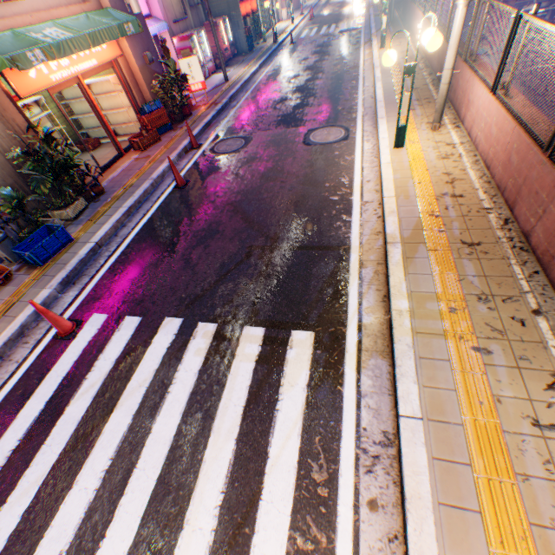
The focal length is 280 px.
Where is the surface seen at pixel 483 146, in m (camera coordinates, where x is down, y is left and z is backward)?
(-2.70, -4.23, -5.70)

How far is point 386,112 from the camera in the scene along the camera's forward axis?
8.40 metres

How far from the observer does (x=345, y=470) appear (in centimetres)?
290

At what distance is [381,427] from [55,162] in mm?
8832

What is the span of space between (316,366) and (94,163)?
1080cm

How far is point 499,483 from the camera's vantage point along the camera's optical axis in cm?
247

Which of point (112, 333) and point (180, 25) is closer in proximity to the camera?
point (112, 333)

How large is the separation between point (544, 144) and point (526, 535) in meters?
4.50

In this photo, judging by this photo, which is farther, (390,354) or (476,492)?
(390,354)

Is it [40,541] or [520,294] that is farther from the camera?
[520,294]

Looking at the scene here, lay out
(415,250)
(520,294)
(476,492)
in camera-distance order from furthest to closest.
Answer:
(415,250) → (520,294) → (476,492)

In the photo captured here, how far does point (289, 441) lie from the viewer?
3172mm

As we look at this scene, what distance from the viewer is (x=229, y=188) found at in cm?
738

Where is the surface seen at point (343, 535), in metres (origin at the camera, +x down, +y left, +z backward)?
(2.40, -0.62, -2.58)

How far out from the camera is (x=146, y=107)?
31.7ft

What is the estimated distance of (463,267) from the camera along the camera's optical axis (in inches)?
161

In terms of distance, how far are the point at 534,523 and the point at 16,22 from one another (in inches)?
484

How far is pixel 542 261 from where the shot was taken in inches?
149

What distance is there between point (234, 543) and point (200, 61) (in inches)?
776

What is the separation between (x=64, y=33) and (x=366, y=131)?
8.33 m

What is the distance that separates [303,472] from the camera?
2.96 metres

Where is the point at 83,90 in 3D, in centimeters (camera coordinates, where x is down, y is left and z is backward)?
(-565, 586, -839)

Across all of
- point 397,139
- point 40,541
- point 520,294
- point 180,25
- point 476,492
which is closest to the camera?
point 476,492
